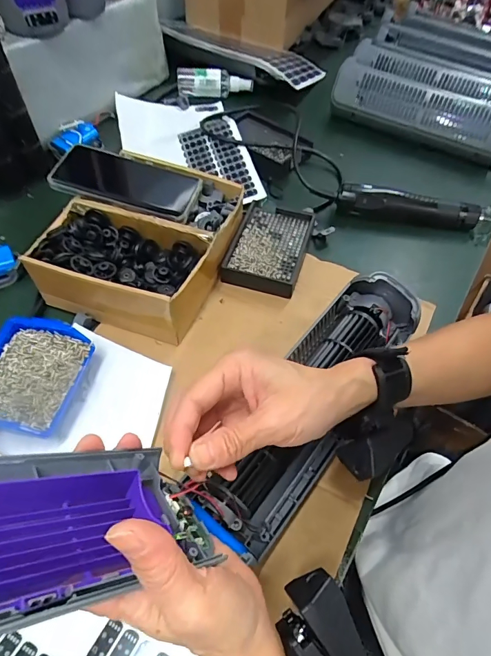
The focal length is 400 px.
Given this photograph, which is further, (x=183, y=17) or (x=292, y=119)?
(x=183, y=17)

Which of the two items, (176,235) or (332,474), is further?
(176,235)

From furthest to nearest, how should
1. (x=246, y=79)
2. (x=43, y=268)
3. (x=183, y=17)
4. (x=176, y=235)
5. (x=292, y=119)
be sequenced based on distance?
(x=183, y=17) > (x=246, y=79) > (x=292, y=119) > (x=176, y=235) > (x=43, y=268)

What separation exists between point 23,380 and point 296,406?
0.27 m

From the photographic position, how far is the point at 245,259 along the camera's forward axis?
0.50m

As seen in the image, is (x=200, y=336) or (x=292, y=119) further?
(x=292, y=119)

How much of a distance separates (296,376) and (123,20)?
68.6 centimetres

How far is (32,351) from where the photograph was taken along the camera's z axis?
0.38m

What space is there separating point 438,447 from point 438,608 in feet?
1.48

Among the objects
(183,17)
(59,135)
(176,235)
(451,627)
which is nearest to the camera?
(451,627)

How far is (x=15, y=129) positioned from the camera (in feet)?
1.81

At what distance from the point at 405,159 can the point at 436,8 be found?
63.6cm

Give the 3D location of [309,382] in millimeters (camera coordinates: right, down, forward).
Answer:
(41, 37, 246)

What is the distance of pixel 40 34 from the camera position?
59.6 cm

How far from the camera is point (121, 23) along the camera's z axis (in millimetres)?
680

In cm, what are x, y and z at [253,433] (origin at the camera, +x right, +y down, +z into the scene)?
(0.5, 6.5, 22.9)

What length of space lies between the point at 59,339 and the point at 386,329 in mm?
326

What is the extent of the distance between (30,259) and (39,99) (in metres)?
0.35

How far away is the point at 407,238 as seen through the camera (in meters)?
0.58

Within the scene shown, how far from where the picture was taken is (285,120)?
705 mm

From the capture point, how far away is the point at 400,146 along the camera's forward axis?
28.70 inches

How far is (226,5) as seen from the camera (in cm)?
87.6

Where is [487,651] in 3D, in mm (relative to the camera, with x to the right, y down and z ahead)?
(116, 157, 168)
